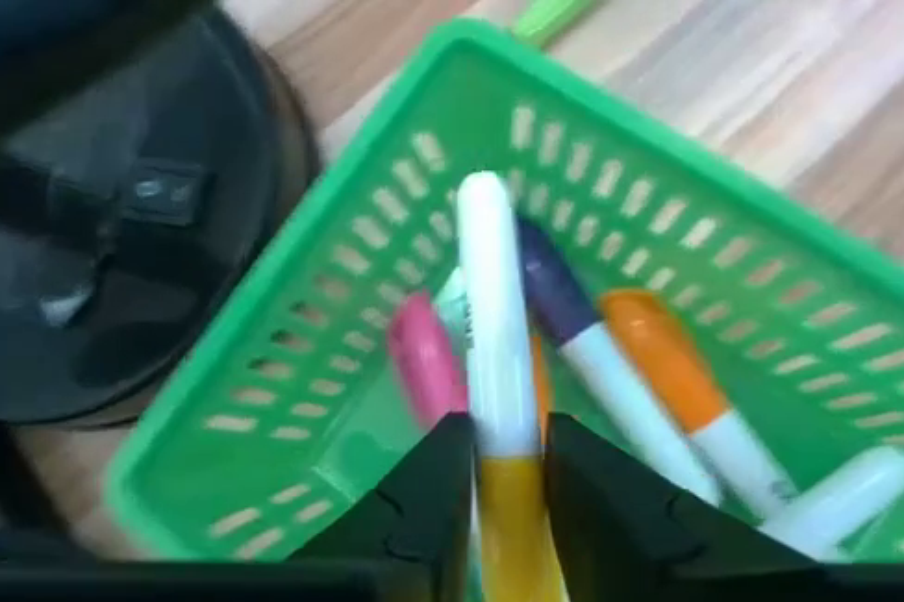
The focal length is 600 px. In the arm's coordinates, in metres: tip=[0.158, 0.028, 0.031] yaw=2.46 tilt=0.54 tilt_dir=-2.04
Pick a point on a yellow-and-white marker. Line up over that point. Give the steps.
Yellow-and-white marker: pixel (491, 352)
Where the gripper would land: (511, 444)
Error right in the image ~ -0.002 m
Error up in the image ~ 0.015 m
Image right, in the arm's axes = (cos(yaw), sin(yaw)) = (cos(2.46), sin(2.46)) = (-0.777, 0.630)
Image up, in the arm's axes = (-sin(yaw), cos(yaw)) = (-0.630, -0.777)
Move = error right * image right + error up * image up = -0.002 * (-0.777, 0.630) + 0.015 * (-0.630, -0.777) = (-0.008, -0.013) m
Target = tip + move = (0.158, 0.028) + (-0.008, -0.013) = (0.150, 0.015) m
Length of the move = sqrt((-0.008)**2 + (-0.013)**2) = 0.015 m
Lined up before moving (within 0.02 m)? 0.015 < 0.02, so yes
